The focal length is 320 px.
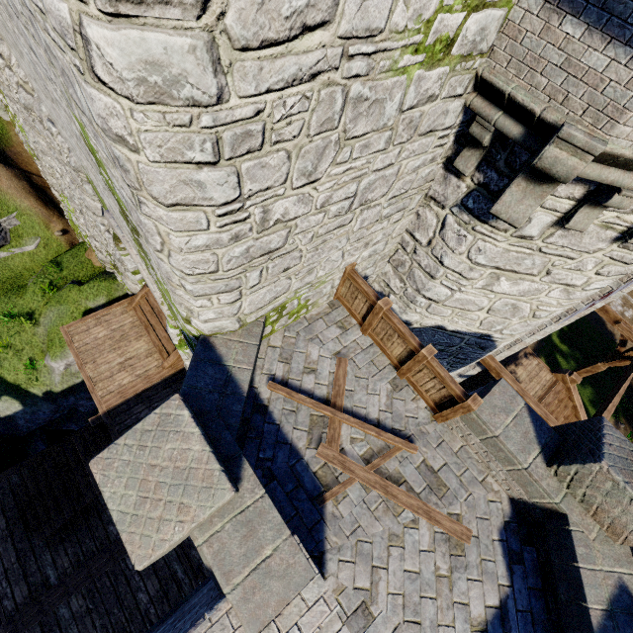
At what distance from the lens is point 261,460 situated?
5473 mm

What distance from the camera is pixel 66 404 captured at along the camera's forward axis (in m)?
11.7

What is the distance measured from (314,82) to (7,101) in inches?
508

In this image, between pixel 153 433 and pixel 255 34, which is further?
pixel 153 433

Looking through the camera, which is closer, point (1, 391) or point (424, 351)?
point (424, 351)

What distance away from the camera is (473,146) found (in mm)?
4766

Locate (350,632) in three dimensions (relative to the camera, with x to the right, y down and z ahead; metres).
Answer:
(0.50, 4.59, 4.60)

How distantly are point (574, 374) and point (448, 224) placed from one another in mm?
11042

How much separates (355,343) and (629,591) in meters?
5.46

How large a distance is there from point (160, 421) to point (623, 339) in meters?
15.5

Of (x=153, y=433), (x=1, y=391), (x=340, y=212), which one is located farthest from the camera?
(x=1, y=391)

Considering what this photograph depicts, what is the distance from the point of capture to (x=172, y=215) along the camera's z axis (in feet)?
9.77

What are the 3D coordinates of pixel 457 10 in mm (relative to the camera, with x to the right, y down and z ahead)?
(1332, -2894, 2992)

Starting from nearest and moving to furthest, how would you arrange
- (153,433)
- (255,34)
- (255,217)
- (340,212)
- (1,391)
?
(255,34), (255,217), (153,433), (340,212), (1,391)

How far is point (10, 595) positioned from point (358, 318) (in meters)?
11.6

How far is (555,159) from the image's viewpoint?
3621 millimetres

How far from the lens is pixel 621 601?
444 centimetres

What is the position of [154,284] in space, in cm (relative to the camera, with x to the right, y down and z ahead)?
(-345, -69, 676)

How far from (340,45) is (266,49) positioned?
0.70 meters

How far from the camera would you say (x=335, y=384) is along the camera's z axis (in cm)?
629

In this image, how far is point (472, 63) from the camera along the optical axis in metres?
3.77

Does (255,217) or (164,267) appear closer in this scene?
(255,217)

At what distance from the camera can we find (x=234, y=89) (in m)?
2.27
